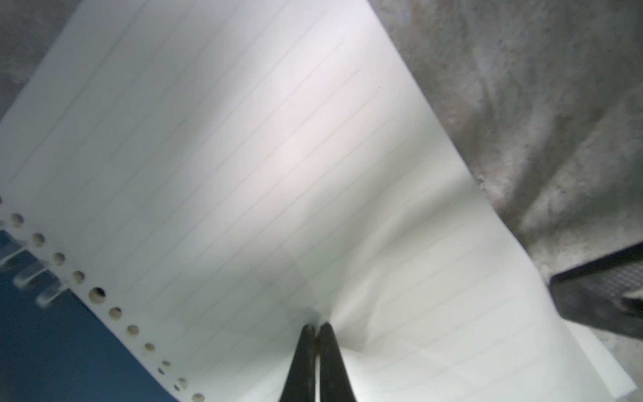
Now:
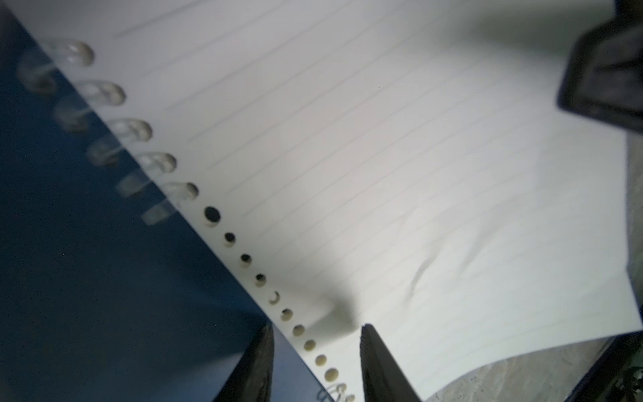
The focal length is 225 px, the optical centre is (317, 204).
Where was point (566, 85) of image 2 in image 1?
moved
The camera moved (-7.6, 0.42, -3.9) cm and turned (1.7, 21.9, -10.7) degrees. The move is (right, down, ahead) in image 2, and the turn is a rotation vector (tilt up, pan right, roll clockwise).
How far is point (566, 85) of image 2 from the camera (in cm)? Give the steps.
Match in image 1: it moved, so can't triangulate
Depth by eye ≈ 5.3 cm
